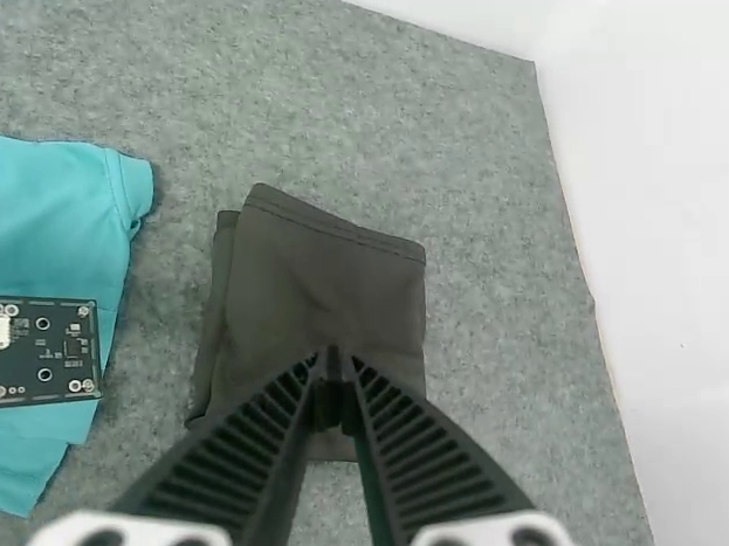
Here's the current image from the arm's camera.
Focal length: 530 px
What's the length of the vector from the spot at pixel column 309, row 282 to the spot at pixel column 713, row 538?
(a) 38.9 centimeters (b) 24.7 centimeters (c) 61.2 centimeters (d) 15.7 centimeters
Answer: a
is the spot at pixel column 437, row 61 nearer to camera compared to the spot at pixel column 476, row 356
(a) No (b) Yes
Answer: a
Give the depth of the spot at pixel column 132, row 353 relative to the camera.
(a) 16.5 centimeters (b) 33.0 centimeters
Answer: b
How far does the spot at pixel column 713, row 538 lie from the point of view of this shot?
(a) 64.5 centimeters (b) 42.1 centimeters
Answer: b
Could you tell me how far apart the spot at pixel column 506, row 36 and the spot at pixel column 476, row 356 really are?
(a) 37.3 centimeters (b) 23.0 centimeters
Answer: a
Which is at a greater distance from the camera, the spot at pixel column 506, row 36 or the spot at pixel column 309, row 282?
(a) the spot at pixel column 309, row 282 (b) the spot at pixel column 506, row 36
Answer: b
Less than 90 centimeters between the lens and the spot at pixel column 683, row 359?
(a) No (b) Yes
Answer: b
